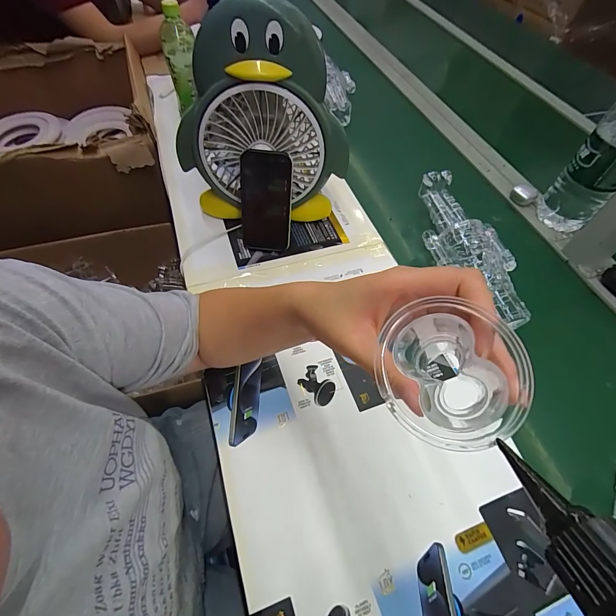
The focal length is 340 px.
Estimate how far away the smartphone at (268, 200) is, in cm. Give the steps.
Opposite edges: (265, 150), (265, 251)
Physical span across the line of sight ~ 15.7 cm
Span in the image = 251 - 150 = 101 px
Distance = focal length * physical span / span in the image = 340 * 15.7 / 101 = 52.9 cm
